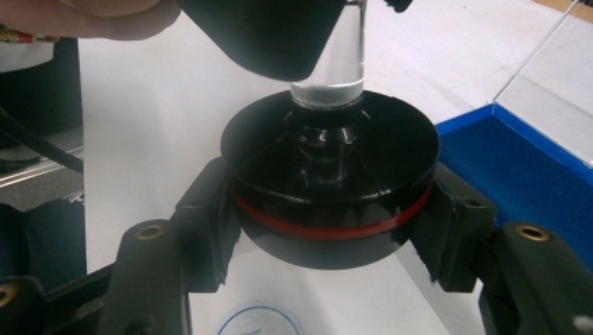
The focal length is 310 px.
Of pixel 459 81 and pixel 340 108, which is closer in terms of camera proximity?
pixel 340 108

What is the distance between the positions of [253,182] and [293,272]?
0.095 meters

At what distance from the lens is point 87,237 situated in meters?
0.169

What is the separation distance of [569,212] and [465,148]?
0.196 ft

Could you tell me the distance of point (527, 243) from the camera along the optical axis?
6.2cm

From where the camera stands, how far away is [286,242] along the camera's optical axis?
7.6cm

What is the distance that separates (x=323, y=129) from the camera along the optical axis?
0.256 feet

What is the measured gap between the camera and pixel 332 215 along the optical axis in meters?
0.069

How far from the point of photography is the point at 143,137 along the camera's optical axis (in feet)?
0.724

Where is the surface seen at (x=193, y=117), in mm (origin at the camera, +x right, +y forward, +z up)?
(-79, 234, 38)

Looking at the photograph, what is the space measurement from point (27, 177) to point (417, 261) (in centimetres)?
104.6

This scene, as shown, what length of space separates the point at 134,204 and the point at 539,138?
25.2cm

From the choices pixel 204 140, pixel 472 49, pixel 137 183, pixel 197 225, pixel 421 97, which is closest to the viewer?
pixel 197 225

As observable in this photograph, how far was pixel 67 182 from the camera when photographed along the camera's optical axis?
32.44 inches

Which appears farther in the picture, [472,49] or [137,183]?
[472,49]

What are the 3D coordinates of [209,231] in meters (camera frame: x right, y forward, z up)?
(-0.020, 0.071, -0.015)

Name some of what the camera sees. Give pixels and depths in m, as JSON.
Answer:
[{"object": "black disc", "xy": [329, 189], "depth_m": 0.070}]

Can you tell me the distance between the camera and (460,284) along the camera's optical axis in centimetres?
7.8
